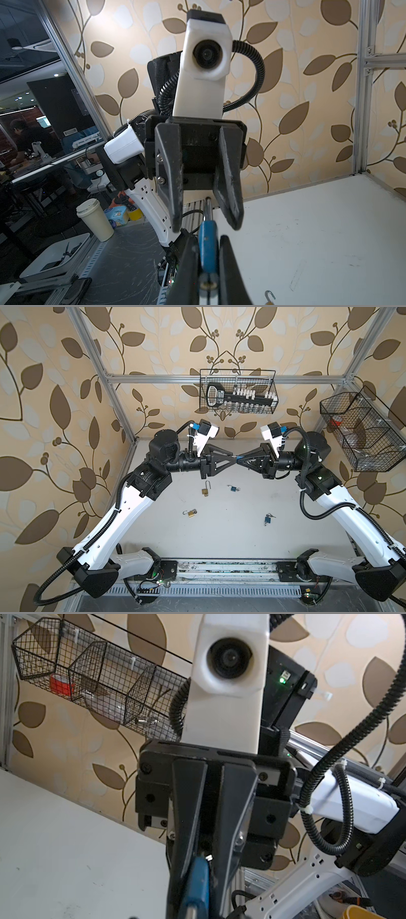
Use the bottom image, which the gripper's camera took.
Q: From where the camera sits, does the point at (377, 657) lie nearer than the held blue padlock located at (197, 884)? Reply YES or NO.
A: NO
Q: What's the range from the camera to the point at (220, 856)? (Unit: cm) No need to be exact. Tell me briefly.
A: From the viewpoint of this photo, the point at (220, 856) is 12 centimeters away.
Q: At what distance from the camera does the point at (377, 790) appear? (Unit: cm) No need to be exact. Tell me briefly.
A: In camera coordinates, the point at (377, 790) has a depth of 39 centimeters.
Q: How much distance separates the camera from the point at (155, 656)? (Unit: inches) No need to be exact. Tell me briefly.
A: The distance from the camera to the point at (155, 656) is 26 inches.
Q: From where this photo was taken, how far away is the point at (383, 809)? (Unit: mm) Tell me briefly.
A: From the lens, the point at (383, 809) is about 381 millimeters away.
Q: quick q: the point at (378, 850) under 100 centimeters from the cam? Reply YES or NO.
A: YES
